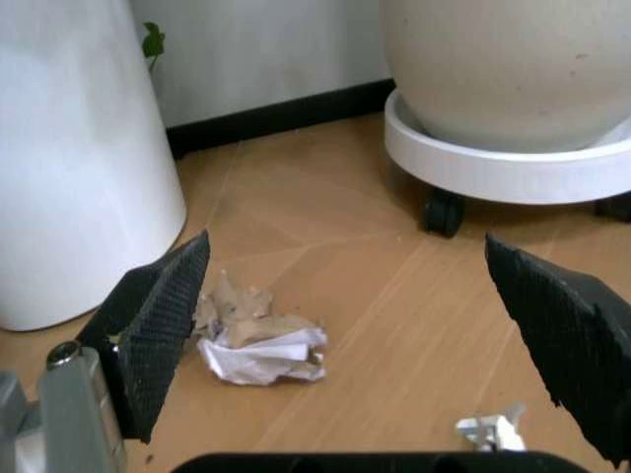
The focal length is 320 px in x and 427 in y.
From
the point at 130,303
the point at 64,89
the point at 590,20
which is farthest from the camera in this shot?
the point at 64,89

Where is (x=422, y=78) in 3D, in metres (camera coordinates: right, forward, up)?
(0.150, 0.435, 0.165)

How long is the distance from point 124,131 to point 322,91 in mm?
530

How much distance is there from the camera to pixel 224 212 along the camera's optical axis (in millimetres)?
641

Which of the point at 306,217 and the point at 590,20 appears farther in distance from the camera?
the point at 306,217

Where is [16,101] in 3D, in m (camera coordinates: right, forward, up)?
(-0.352, 0.377, 0.124)

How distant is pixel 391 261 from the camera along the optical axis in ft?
1.523

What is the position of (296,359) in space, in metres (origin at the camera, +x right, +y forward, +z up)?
(-0.016, 0.320, -0.089)

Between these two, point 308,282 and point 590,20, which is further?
point 308,282

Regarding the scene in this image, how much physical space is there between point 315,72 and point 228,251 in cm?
48.4

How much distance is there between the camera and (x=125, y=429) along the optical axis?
7.4cm

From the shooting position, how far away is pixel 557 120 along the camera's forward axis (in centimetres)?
36.5

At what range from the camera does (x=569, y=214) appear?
46.5 centimetres

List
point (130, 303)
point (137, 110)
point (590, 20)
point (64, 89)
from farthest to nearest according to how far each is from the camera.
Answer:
point (137, 110)
point (64, 89)
point (590, 20)
point (130, 303)

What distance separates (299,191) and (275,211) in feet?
0.212

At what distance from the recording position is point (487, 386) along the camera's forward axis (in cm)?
32.2

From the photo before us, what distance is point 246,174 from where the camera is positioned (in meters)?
0.745

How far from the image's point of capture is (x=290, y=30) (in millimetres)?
806

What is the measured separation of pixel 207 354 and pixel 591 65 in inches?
18.33

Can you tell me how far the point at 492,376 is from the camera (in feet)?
1.079

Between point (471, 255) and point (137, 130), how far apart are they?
52.3 centimetres

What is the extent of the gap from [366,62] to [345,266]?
533 mm

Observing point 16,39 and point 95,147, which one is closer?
point 16,39
